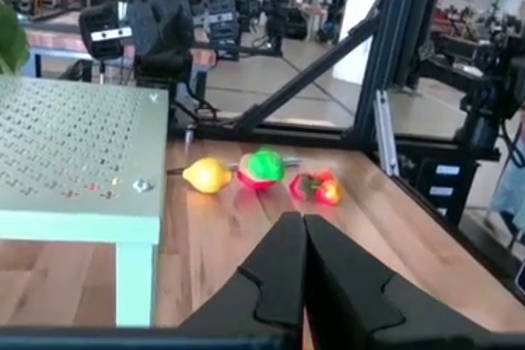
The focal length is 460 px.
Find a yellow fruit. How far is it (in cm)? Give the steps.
Position in the image: (207, 174)
Opposite edges: (196, 163), (220, 188)
Apparent size = √((220 - 196)² + (188 - 163)²) = 35 px
Physical size ≈ 4.9 cm
Distance = focal length · physical size / apparent size = 460 · 4.9 / 35 = 64.4 cm
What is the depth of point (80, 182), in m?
0.232
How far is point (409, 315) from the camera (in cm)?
6.2
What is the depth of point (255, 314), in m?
0.062
